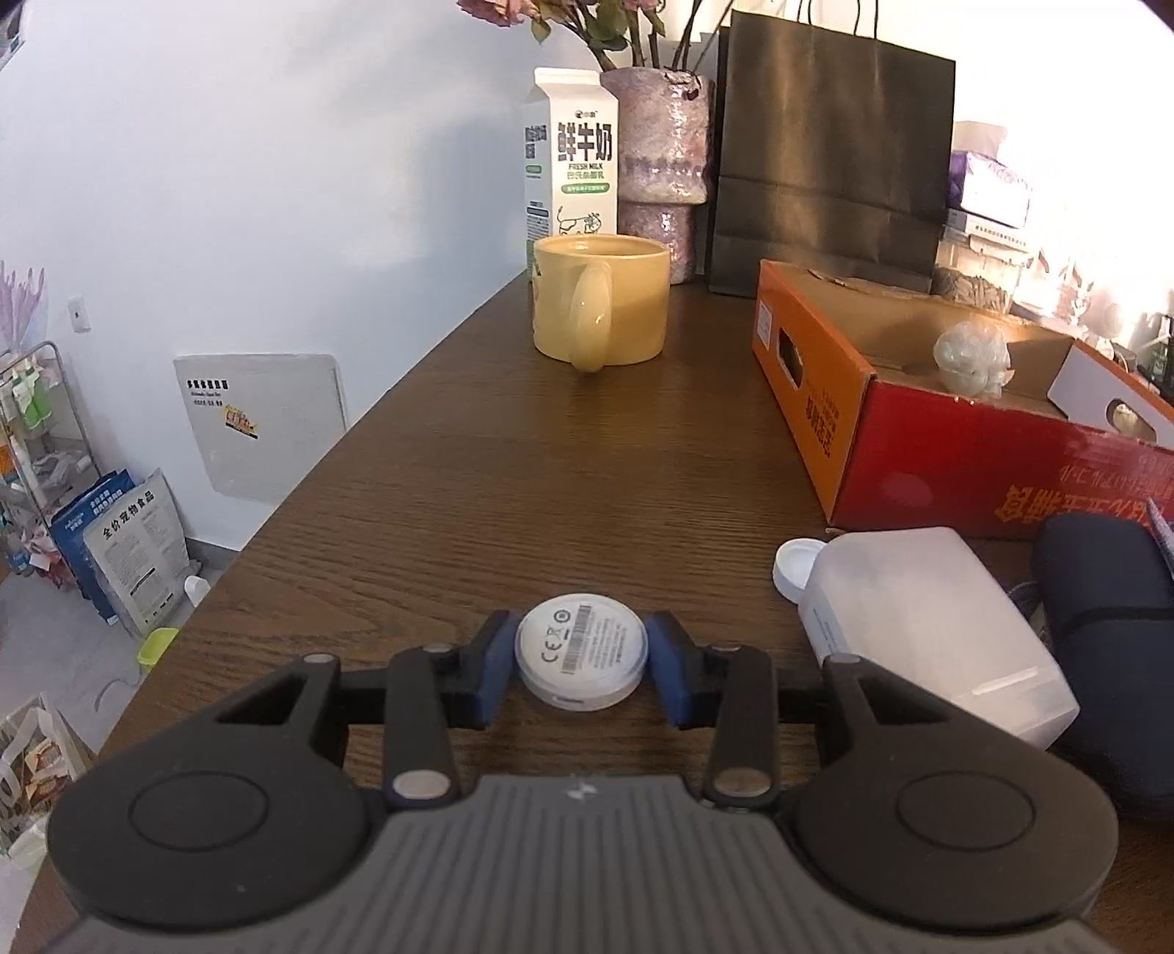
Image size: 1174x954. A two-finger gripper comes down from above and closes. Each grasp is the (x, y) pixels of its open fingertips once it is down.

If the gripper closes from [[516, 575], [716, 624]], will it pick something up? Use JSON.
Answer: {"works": false, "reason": "slips"}

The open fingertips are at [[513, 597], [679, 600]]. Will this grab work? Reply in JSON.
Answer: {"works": false, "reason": "slips"}

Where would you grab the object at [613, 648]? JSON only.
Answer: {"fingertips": [[486, 654], [669, 660]]}

